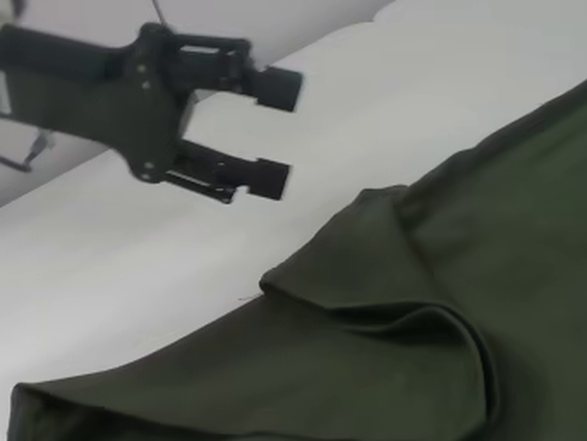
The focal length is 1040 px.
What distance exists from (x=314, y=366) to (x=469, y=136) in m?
0.211

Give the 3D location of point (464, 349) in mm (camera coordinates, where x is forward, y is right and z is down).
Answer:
(431, 69, 52)

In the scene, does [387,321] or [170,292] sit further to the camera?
[170,292]

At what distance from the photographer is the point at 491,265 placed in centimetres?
47.0

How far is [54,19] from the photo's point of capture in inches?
31.03

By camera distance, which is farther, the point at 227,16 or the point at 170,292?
the point at 227,16

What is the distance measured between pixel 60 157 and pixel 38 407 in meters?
0.382

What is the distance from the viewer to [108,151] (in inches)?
31.74

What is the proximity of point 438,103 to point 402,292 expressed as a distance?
217 millimetres

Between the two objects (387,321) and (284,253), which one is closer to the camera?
(387,321)

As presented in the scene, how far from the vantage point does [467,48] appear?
72.7 cm

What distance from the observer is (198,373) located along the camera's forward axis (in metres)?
0.476

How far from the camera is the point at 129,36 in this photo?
0.818 metres

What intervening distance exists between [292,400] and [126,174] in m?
0.352

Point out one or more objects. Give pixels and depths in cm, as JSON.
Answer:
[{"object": "folded sleeve", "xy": [405, 330], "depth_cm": 45.6}]

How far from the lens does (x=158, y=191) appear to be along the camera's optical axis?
27.56 inches

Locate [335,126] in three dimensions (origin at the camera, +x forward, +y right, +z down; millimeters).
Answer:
(691, 28, -63)

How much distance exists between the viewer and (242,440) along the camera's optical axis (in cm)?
43.0
